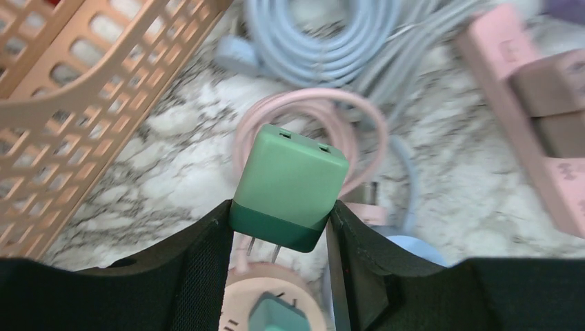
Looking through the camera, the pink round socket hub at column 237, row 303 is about 22.4 cm away.
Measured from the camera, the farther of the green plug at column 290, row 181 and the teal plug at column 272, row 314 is the teal plug.
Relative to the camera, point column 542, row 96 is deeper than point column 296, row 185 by 11.0 cm.
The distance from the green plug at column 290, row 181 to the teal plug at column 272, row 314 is 12.3 cm.
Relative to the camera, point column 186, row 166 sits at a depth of 24.1 cm.
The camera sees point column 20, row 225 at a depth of 17.6 cm.
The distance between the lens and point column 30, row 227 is 19.0 cm.
